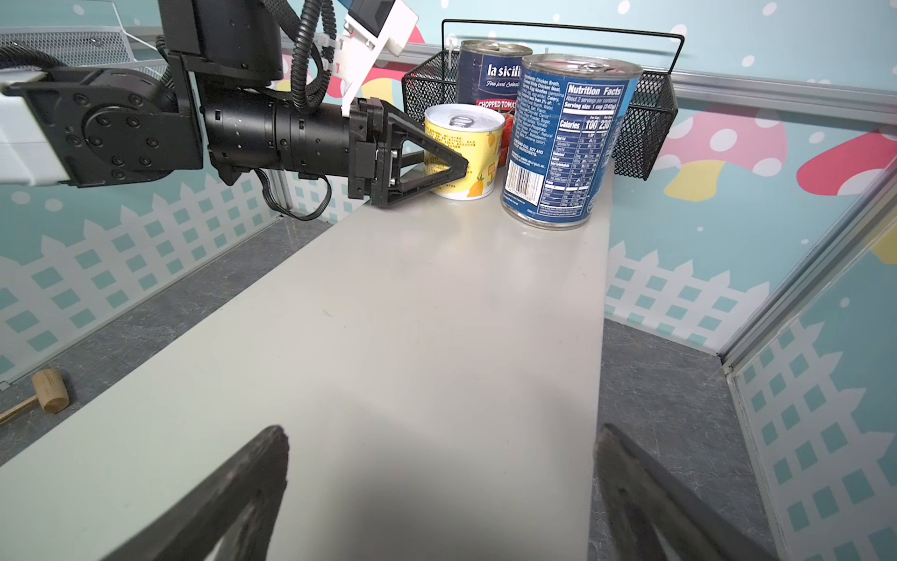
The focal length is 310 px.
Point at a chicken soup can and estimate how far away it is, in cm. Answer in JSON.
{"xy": [574, 94], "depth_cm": 21.0}
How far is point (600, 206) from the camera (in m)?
0.308
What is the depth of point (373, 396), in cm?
15.0
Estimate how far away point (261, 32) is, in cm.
20.6
